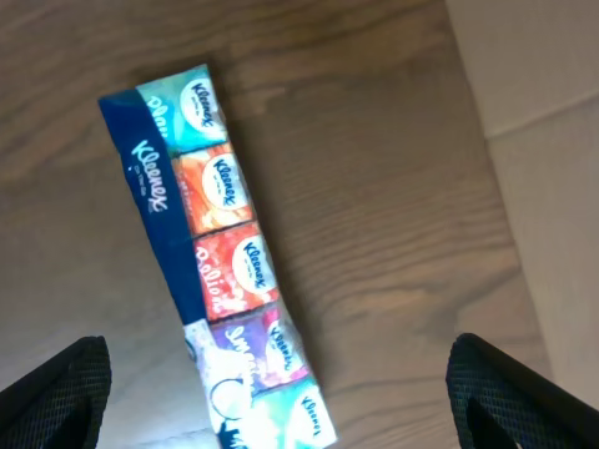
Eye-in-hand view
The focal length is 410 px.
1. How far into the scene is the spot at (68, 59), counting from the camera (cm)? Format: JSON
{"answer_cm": 29.1}
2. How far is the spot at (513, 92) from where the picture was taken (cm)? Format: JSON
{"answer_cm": 32.0}
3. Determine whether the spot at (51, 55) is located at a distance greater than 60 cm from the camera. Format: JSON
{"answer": false}
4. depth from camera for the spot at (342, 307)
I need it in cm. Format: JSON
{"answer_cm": 32.4}
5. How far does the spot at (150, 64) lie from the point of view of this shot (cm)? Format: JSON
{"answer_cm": 30.1}
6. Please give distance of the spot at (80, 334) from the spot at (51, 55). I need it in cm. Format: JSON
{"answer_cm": 20.8}
